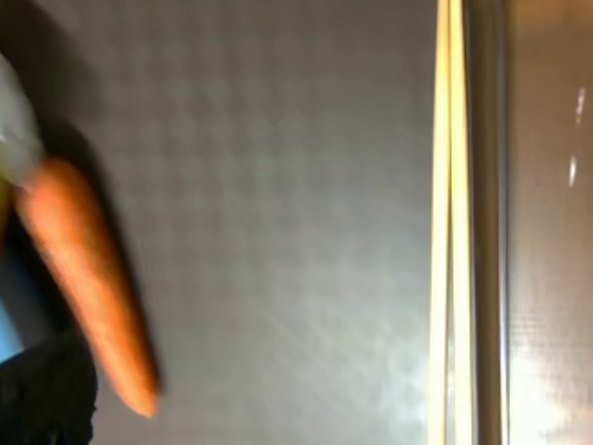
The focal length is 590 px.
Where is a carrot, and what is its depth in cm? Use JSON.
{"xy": [89, 284], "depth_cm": 26.9}
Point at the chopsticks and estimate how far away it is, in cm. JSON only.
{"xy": [454, 202], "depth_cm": 25.5}
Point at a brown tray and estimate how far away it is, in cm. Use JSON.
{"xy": [281, 111], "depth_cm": 26.1}
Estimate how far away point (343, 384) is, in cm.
28.5
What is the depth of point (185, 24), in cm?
26.0
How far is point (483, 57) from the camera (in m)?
0.241
